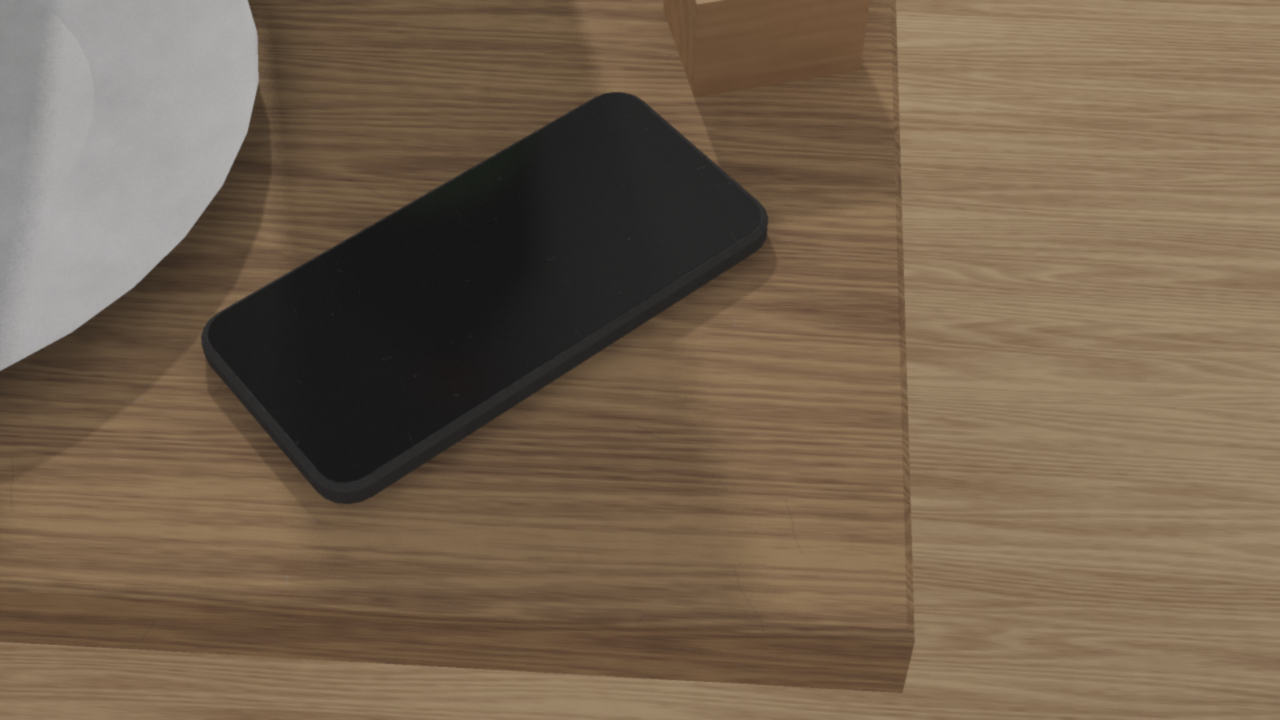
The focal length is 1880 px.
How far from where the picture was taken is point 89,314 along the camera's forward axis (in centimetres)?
47.7

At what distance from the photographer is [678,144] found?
20.59 inches

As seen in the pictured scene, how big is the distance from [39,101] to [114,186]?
0.049 m

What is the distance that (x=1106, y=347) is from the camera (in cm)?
134.3

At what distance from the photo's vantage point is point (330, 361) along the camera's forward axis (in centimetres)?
47.7

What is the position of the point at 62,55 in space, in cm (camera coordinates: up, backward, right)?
(8.9, -55.0, -17.0)

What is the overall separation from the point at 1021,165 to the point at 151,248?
1.056m

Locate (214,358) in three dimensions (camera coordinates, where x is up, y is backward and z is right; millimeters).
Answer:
(0, -479, -109)

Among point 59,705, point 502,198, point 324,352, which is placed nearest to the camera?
point 324,352

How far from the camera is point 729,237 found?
1.647 feet

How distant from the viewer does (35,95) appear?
1.773 ft

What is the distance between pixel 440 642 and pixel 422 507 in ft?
0.109

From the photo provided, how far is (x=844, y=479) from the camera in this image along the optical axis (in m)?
0.465

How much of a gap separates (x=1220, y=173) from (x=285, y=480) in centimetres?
113.1

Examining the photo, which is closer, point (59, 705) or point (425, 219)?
point (425, 219)

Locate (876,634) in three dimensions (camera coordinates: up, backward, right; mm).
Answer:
(-64, -440, 55)

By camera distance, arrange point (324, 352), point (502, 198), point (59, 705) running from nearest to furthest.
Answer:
point (324, 352), point (502, 198), point (59, 705)

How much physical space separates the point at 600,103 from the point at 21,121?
16.5cm

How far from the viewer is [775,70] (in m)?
0.544

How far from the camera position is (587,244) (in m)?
0.501

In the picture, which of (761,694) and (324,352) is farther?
(761,694)

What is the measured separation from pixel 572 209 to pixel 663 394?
62mm
